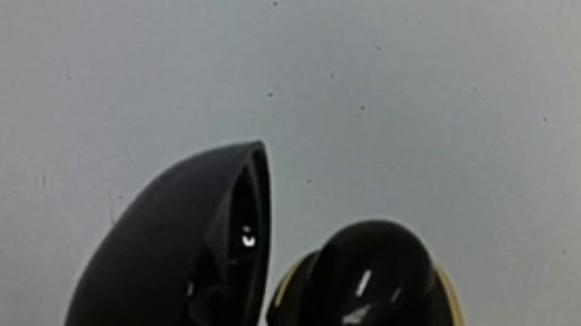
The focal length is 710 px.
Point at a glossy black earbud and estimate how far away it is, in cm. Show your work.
Position in the image: (370, 287)
Opposite edges: (306, 289), (433, 289)
Size in the image = 433 - 306 = 127 px
Physical size ≈ 1.6 cm
Depth = focal length * physical size / size in the image = 710 * 1.6 / 127 = 8.9 cm
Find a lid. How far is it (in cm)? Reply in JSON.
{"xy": [166, 304], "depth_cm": 7.3}
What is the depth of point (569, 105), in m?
0.488
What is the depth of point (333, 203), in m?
0.396
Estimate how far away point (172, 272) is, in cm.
7.5
